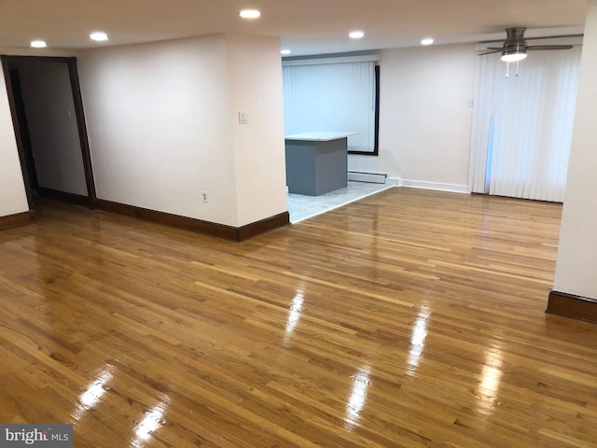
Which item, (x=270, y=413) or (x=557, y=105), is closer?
(x=270, y=413)

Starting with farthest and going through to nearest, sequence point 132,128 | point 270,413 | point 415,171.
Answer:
point 415,171 > point 132,128 > point 270,413

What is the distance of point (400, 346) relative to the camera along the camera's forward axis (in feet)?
9.50

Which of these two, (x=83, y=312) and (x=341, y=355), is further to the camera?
(x=83, y=312)

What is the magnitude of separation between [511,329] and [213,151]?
129 inches

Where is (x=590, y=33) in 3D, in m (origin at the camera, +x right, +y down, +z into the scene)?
(1.73, -1.13, 2.78)

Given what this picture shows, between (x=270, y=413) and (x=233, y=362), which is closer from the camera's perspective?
(x=270, y=413)

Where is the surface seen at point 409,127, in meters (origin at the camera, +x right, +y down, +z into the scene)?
(1.76, -1.53, 7.44)

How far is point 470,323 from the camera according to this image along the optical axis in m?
3.17

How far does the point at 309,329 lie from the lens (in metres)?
3.15

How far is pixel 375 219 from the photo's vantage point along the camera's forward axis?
5.79 metres

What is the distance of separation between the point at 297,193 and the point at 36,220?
11.8 ft

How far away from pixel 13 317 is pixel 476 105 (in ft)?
20.0

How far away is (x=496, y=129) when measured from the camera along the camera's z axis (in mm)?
6547

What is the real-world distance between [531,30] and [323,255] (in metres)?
3.22

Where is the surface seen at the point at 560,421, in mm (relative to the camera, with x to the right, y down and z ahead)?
(1230, 928, 2211)

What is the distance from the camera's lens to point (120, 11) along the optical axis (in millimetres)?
3176

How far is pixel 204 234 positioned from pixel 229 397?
3031 mm

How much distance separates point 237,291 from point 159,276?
2.68 ft

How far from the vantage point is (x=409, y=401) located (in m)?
2.38

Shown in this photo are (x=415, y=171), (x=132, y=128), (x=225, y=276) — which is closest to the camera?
(x=225, y=276)

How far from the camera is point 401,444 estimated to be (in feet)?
6.84

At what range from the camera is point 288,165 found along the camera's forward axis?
7.23m
